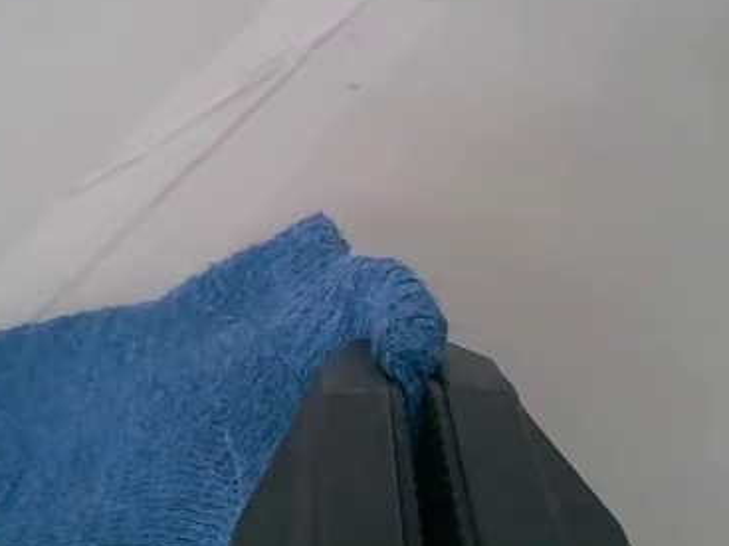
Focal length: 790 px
### Measure the surface at (240, 527) to the sock at (46, 501), straight line.
about 0.078 meters

### Distance of the surface at (448, 74) relative to the surface at (143, 228)?
about 0.094 meters

### Check whether the surface at (123, 481) lies at a greater depth than the surface at (240, 527). Yes or no?
yes

